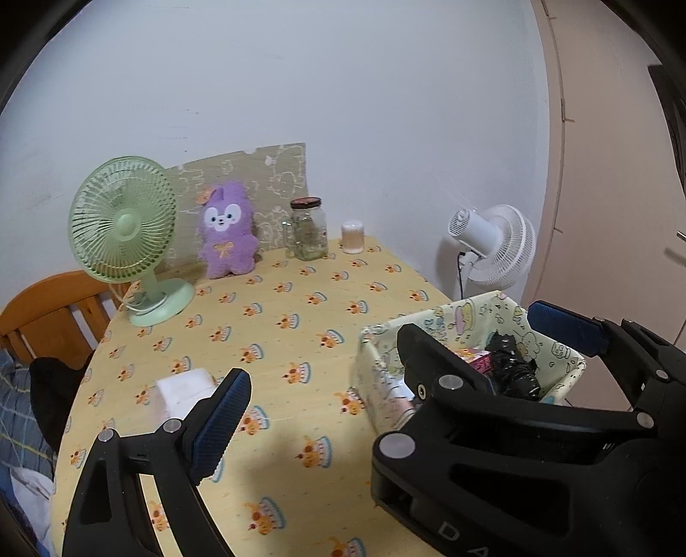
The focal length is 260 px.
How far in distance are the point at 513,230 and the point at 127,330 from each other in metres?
1.007

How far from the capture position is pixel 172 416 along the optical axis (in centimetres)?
22.5

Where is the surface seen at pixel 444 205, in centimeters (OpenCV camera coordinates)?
(33.0, -31.6, 79.9)

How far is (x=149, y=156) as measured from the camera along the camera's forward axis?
0.441 meters

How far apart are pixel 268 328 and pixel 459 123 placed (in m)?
0.830

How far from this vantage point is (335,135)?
58.8 cm

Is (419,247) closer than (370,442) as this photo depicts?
No

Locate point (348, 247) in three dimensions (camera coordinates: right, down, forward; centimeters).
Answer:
(0.7, -12.9, 64.6)

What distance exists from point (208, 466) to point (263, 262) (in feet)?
1.969

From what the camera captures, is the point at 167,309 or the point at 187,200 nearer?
the point at 167,309

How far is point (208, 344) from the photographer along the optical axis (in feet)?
1.238

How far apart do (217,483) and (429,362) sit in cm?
25.2

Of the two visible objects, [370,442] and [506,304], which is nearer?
[370,442]

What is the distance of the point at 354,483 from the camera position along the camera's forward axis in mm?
204

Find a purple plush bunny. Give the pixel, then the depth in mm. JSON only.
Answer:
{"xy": [227, 234], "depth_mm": 531}

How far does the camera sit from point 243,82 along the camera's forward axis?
0.438m

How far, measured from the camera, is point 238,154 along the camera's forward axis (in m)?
0.536

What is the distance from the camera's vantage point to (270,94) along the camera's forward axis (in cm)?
47.8
